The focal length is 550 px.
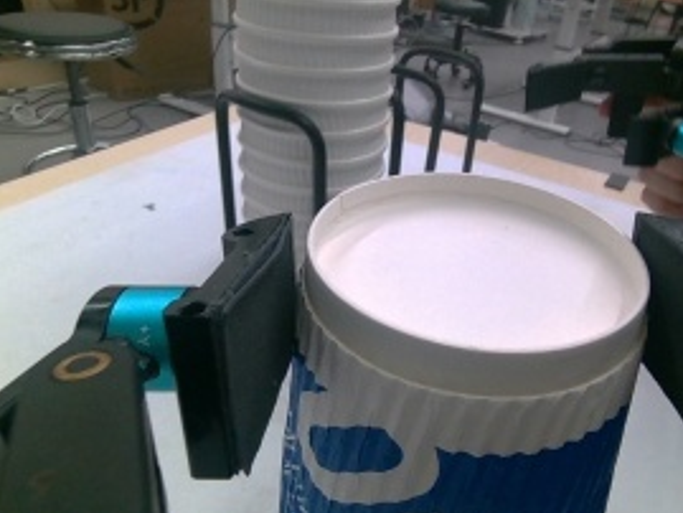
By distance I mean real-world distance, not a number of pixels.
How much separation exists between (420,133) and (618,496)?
1.536 ft

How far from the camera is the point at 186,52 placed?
258.5 centimetres

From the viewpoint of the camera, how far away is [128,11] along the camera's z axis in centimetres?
237.0

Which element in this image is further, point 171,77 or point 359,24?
point 171,77

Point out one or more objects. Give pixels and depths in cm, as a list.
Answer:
- cup (473,361): 7.0 cm

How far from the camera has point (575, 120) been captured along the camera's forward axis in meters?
2.841

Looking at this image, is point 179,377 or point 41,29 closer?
point 179,377

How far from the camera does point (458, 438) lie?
74 millimetres

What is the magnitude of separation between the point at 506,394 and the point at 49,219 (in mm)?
409

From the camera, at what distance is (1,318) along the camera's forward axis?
1.061 ft

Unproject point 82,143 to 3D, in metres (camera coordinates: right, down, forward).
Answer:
(-0.696, -0.310, 1.596)

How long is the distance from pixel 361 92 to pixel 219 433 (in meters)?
0.206

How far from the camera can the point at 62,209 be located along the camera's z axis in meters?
0.426

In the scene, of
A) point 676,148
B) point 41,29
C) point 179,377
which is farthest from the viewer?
point 41,29

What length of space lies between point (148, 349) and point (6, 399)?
0.019 m

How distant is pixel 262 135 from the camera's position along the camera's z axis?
0.268 metres

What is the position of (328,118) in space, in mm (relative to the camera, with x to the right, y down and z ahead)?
(-5, -64, 255)

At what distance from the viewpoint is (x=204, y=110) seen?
244.0cm
